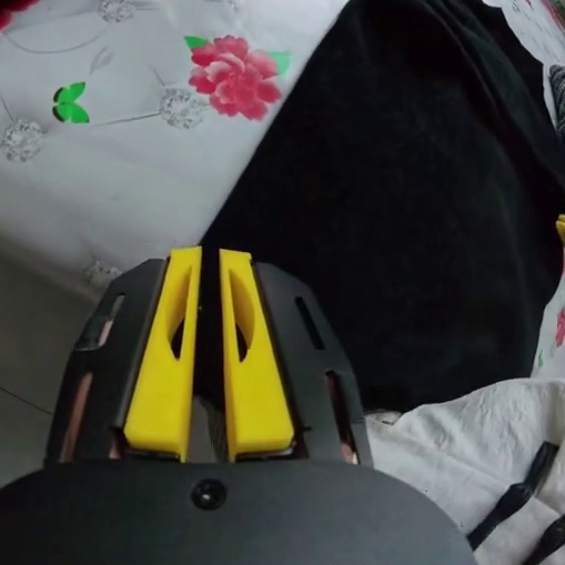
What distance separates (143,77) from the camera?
0.171 m

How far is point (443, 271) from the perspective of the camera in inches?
10.64

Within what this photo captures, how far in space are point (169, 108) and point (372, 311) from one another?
0.214 meters

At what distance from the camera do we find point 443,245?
269 millimetres

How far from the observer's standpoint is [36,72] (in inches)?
5.43

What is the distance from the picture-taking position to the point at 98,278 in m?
0.180

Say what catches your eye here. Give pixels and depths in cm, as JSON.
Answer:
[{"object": "bed", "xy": [145, 154], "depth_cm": 17.6}, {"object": "garment", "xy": [412, 177], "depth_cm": 25.4}]

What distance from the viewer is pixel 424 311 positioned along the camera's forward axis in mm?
265

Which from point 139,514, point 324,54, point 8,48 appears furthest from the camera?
point 324,54

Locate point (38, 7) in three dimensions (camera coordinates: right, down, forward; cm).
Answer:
(-18.0, -21.6, 12.9)

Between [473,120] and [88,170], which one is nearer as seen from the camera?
[88,170]

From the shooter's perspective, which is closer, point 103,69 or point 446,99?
point 103,69

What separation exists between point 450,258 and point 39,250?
1.097ft

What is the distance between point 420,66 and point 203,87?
22.2cm

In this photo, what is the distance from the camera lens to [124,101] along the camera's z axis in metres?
0.167

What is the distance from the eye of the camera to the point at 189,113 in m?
0.186

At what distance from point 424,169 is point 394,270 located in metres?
0.097

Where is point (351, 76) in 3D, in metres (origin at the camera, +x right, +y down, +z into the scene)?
(0.066, -0.172, 0.230)
